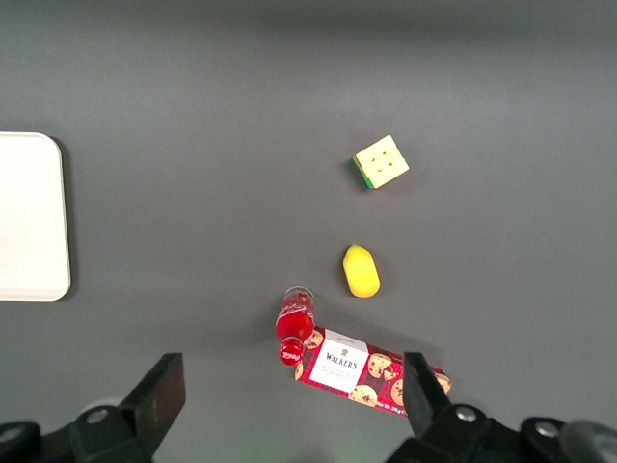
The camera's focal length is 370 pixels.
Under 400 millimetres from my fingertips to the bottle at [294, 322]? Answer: Yes
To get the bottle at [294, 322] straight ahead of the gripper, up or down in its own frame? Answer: Down
